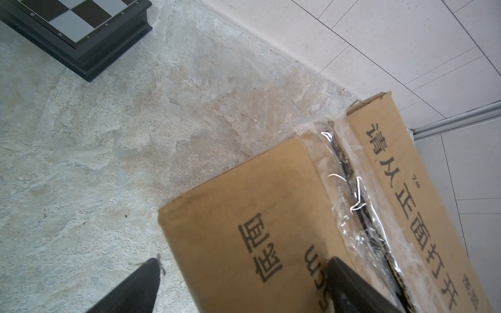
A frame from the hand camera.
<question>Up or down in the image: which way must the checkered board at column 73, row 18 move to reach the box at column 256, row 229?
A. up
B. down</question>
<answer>B</answer>
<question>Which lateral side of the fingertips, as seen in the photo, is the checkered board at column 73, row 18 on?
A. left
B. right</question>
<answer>A</answer>
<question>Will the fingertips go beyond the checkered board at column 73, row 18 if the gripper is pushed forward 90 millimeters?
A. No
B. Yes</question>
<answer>A</answer>
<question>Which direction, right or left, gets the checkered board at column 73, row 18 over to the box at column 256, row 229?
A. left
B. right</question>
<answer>B</answer>
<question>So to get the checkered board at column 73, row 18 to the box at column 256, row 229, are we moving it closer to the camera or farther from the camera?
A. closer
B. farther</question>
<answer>A</answer>
